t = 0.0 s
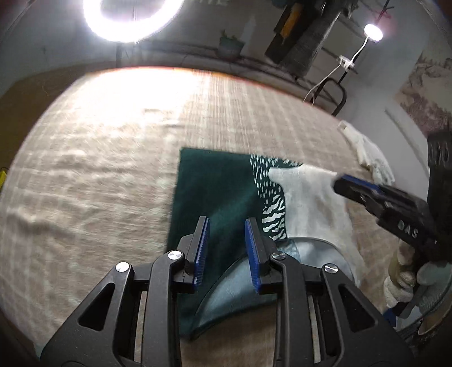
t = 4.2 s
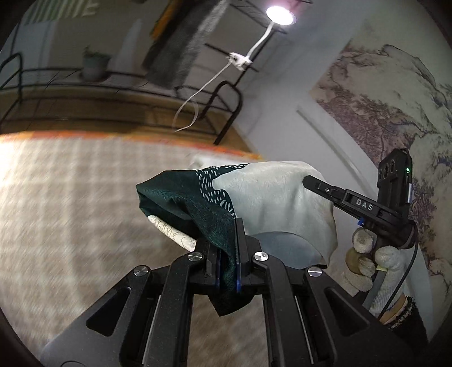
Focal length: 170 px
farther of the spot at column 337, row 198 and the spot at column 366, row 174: The spot at column 366, row 174.
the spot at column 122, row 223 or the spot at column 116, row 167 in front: The spot at column 122, row 223.
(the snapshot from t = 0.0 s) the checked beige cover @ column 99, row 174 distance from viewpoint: 18 centimetres.
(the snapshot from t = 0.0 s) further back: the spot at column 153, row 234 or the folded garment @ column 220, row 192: The folded garment @ column 220, row 192.
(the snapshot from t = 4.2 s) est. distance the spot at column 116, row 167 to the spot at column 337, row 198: 34 centimetres.
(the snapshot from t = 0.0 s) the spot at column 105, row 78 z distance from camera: 31 centimetres.
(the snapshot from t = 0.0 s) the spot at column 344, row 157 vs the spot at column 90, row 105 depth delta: 12 centimetres.
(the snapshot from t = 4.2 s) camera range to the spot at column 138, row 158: 30 centimetres.
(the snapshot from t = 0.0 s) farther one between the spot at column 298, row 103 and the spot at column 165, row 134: The spot at column 298, row 103.
